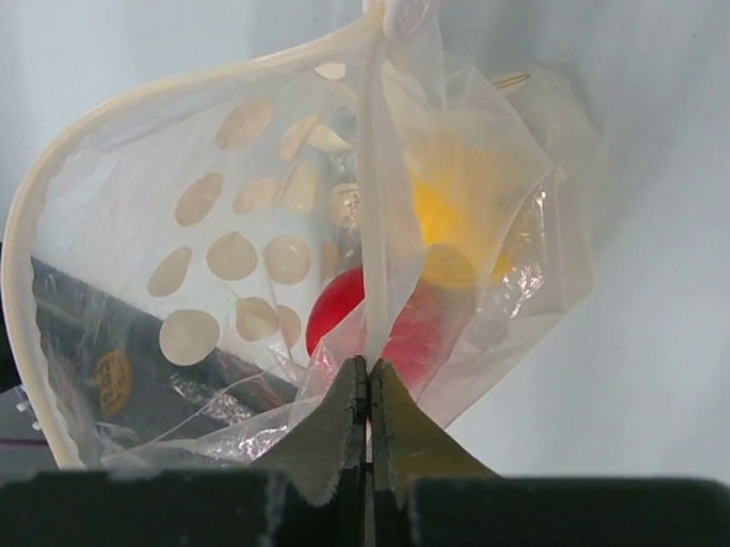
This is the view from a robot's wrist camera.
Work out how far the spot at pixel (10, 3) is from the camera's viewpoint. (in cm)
~44.5 cm
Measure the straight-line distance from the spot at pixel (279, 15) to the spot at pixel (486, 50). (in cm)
~12.9 cm
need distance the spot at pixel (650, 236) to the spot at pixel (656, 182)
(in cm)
~2.8 cm
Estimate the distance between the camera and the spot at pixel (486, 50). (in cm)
~29.9 cm
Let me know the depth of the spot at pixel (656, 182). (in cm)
~28.1 cm
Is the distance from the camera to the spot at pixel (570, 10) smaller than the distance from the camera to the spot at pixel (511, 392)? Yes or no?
yes
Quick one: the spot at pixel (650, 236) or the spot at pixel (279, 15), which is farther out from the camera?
the spot at pixel (279, 15)
